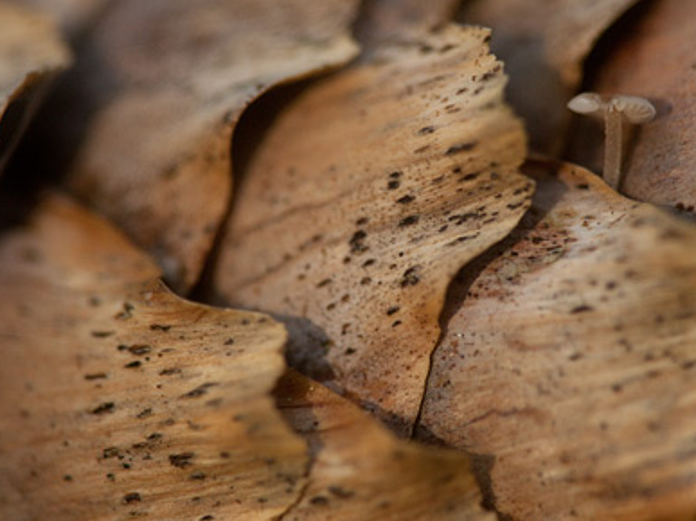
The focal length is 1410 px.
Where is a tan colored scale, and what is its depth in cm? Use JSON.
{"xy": [376, 212], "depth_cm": 5.5}
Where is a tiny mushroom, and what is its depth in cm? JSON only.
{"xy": [614, 124], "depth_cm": 5.3}
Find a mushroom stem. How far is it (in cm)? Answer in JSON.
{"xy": [612, 150], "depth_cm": 5.3}
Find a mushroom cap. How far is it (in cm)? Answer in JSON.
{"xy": [614, 106], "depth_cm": 5.3}
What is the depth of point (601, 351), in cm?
5.0
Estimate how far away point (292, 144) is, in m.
0.058
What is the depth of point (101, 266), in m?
0.056
